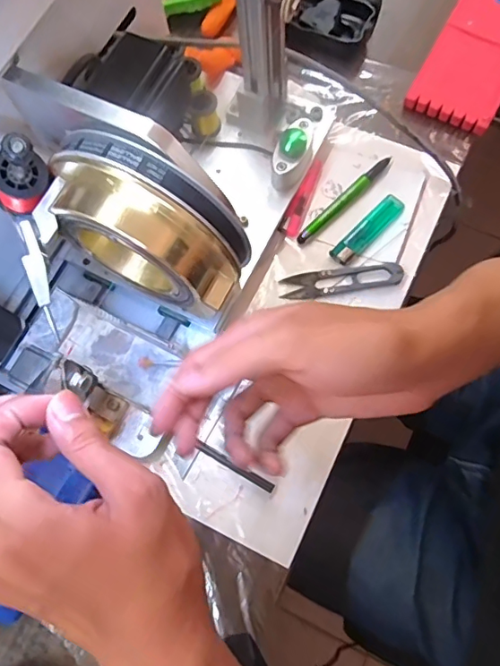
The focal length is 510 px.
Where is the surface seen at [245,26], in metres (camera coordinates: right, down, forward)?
(-0.003, -0.223, 0.371)

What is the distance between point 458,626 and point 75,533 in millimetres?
414

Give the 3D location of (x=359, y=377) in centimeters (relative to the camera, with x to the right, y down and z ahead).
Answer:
(4.8, 2.0, 22.5)

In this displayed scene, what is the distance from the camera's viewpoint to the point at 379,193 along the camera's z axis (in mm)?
458

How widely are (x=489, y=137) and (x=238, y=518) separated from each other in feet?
3.699

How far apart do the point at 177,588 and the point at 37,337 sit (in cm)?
24.7

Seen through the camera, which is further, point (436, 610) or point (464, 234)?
point (464, 234)

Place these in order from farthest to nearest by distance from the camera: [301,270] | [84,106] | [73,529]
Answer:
[301,270]
[84,106]
[73,529]

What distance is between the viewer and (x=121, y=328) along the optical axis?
1.360 feet

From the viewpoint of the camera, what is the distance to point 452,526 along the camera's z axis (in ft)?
1.589

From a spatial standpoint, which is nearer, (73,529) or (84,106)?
(73,529)

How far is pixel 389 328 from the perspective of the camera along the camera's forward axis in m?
0.226

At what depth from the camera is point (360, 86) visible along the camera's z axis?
0.506m

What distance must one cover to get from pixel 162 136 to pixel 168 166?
15 millimetres

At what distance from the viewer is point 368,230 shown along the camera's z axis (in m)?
0.448

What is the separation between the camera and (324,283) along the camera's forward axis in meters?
0.439

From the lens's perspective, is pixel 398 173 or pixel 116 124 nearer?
pixel 116 124

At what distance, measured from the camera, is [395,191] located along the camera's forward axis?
457 mm

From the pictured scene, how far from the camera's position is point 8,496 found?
0.634ft

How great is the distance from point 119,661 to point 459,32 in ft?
1.888

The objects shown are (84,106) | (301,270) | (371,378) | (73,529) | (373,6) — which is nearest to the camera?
(73,529)

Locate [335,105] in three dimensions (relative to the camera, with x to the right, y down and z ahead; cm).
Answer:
(8.3, -22.2, 49.6)

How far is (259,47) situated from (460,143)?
0.691ft
